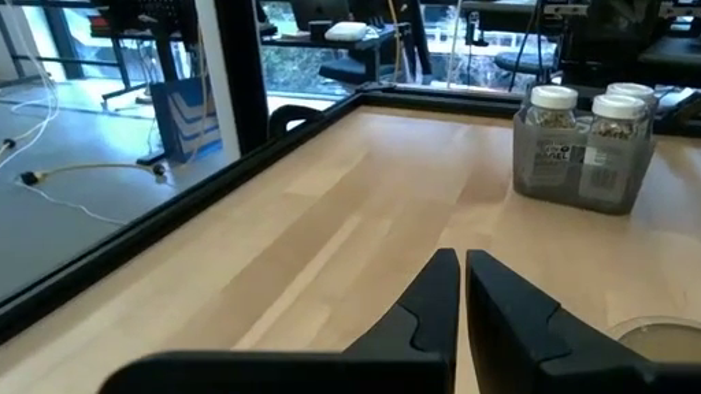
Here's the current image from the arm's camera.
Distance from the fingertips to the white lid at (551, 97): 14.4 inches.
